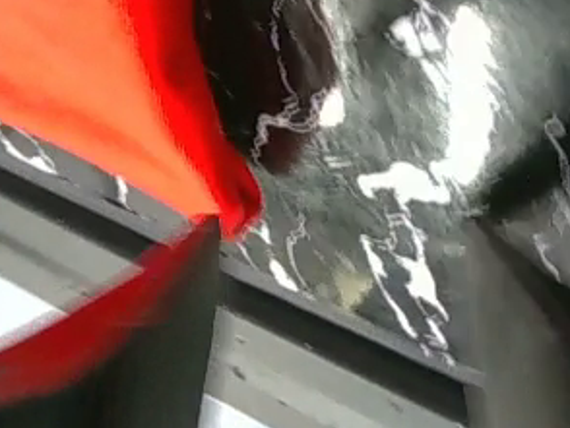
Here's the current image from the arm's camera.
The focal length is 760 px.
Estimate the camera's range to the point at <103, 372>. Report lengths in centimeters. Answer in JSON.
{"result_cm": 8.6}
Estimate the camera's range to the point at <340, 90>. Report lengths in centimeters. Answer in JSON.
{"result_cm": 14.1}
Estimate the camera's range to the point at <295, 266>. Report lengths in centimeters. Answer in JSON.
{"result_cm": 22.0}
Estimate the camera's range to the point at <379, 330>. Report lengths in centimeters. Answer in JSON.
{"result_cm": 22.3}
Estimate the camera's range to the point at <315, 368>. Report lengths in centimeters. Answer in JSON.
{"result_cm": 27.7}
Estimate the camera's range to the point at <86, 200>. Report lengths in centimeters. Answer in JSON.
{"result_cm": 28.9}
